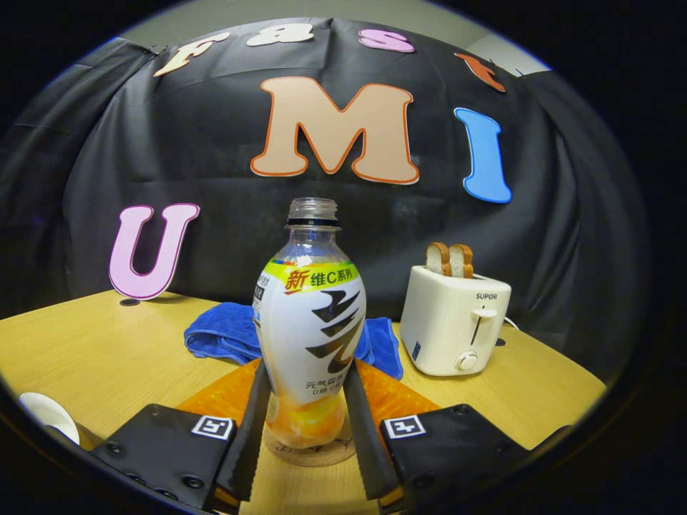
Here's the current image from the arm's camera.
What's the distance from my viewpoint to point (316, 280)? (Unit: centimeters)
Roughly 10.0 cm.
What's the distance from my viewpoint to point (337, 141)? (Unit: centimeters)
Roughly 43.6 cm.
What's the distance from my viewpoint to point (141, 232)? (Unit: centimeters)
Roughly 44.4 cm.
What's the distance from my viewpoint to point (235, 129)? (Unit: centimeters)
Roughly 42.0 cm.
What's the distance from my viewpoint to point (471, 385)? (Unit: centimeters)
Roughly 25.1 cm.
